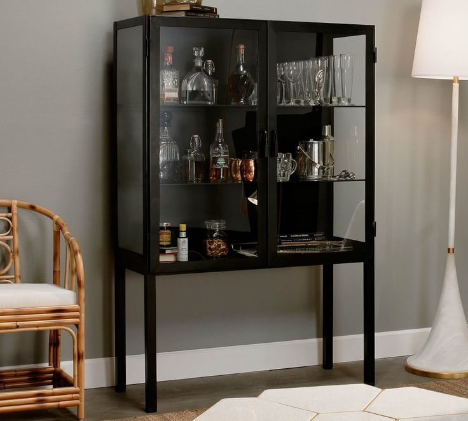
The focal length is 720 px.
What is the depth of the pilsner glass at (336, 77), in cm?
310.5
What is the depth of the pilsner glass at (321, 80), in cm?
308.4
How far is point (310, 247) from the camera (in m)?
3.107
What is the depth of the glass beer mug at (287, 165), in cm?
304.9
